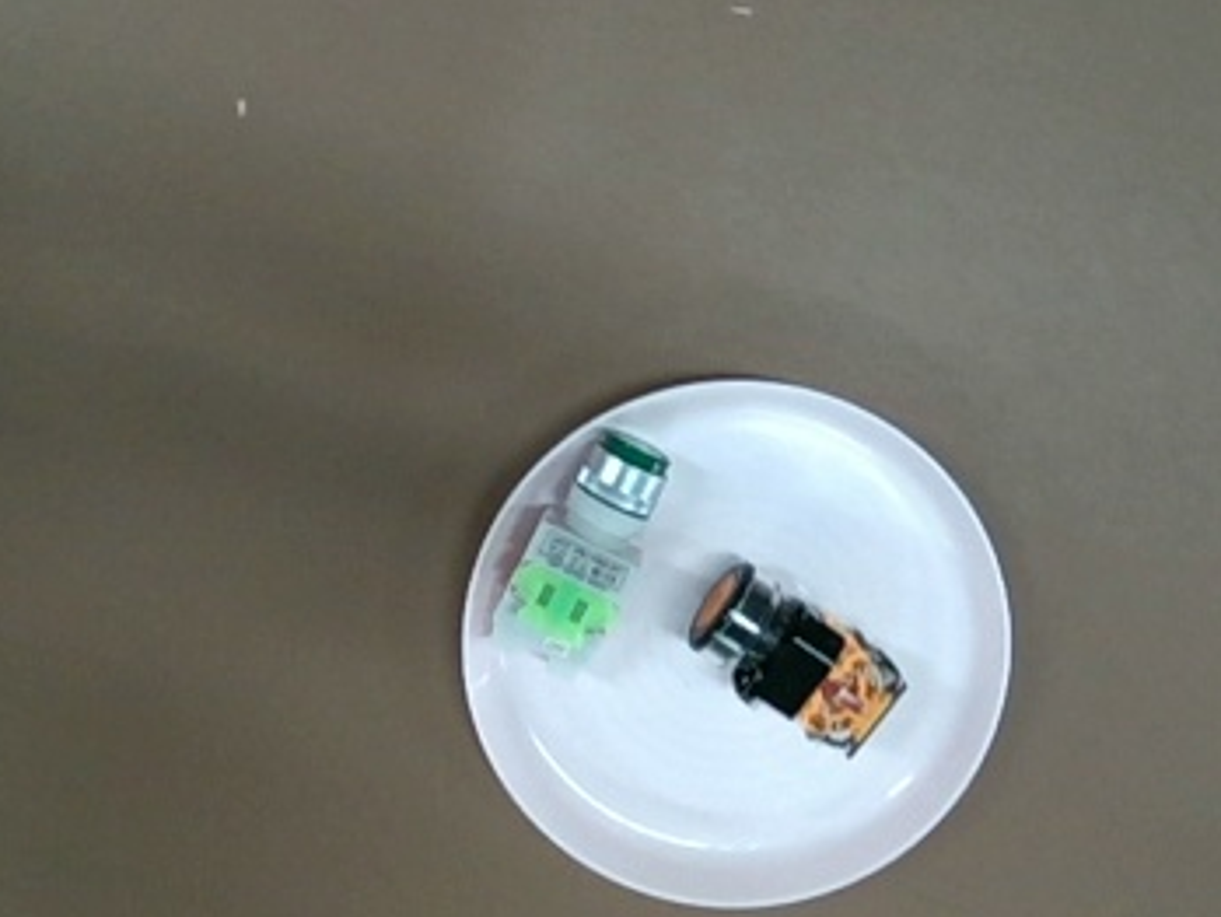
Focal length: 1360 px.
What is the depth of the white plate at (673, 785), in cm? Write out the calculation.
True size ≈ 18.7 cm
Opposite edges: (463, 644), (1009, 644)
Apparent size = 1009 - 463 = 546 px
Depth = focal length · true size / apparent size = 1360 · 18.7 / 546 = 46.6 cm
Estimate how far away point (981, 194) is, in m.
0.446
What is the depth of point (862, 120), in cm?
44.3
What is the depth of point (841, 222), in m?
0.449
